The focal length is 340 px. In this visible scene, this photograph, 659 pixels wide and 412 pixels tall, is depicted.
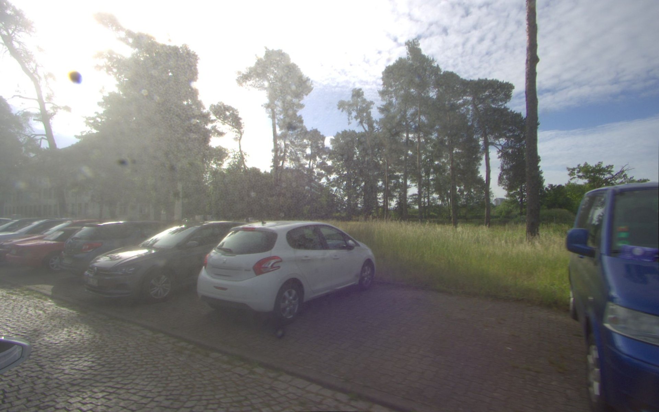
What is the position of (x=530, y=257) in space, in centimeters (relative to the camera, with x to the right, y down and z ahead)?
(469, 101, 789)

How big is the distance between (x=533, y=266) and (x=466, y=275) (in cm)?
178

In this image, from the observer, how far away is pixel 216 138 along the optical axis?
86.0ft

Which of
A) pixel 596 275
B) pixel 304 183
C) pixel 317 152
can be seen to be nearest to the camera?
pixel 596 275

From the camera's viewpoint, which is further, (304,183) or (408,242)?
(304,183)

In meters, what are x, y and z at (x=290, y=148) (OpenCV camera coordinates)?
(-7.41, -11.54, 62.95)

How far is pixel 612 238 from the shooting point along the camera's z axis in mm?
2871

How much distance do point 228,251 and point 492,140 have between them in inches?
1933

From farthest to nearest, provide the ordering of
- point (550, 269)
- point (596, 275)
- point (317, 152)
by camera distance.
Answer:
point (317, 152) > point (550, 269) > point (596, 275)

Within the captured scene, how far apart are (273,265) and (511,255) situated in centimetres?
612

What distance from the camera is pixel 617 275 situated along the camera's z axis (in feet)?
8.26

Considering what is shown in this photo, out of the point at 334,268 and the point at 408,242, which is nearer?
the point at 334,268

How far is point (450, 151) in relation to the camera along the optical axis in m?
48.3

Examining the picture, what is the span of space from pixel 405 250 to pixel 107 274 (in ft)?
27.0

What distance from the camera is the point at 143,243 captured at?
287 inches

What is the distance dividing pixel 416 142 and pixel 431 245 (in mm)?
36028

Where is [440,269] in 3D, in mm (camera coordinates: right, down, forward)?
(2635, 1294, 8005)

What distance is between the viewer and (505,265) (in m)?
8.18

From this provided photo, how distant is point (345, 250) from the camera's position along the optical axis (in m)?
6.46

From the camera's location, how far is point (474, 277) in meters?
7.30

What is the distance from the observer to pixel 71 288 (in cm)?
764

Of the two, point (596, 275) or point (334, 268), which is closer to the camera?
point (596, 275)

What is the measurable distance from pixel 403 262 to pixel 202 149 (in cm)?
1735
